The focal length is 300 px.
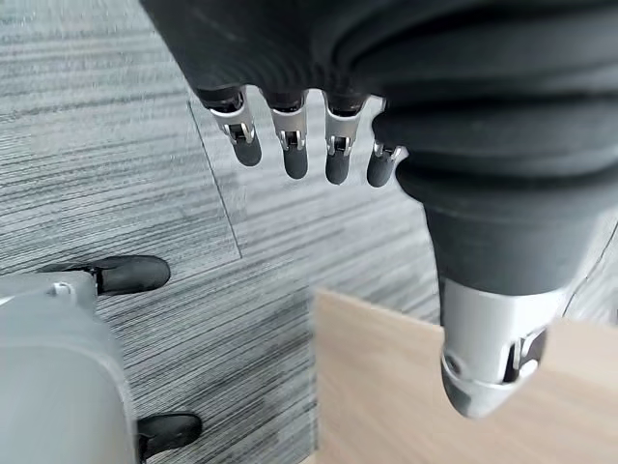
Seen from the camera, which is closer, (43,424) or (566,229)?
(566,229)

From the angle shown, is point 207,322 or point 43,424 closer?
point 43,424

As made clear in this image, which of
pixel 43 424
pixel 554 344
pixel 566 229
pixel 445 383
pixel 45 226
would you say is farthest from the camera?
pixel 45 226

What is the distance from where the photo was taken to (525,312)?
0.216 ft

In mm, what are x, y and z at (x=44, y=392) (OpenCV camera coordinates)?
(-180, 96, 202)

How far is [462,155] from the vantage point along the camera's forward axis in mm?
56

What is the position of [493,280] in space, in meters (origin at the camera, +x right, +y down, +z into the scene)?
(0.037, 0.007, 0.063)

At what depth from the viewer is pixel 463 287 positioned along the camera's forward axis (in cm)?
6.9

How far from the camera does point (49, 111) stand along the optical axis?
47.4cm

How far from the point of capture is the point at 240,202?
2.061 ft

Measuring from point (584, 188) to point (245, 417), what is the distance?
0.743 meters

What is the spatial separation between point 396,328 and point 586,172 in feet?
1.527

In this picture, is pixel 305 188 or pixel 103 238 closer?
pixel 103 238

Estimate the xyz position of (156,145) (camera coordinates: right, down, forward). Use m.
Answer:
(-0.286, -0.186, 0.549)

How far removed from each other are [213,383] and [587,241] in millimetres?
679

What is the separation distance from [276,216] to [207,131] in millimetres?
212

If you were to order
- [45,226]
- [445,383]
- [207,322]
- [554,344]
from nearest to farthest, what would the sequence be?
[445,383] → [554,344] → [45,226] → [207,322]

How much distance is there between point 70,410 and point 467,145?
0.278 m

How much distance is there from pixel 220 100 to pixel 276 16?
6.5cm

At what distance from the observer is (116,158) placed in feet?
1.706

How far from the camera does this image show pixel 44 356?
0.733 feet

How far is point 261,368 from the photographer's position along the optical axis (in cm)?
67.3

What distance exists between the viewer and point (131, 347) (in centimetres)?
54.7
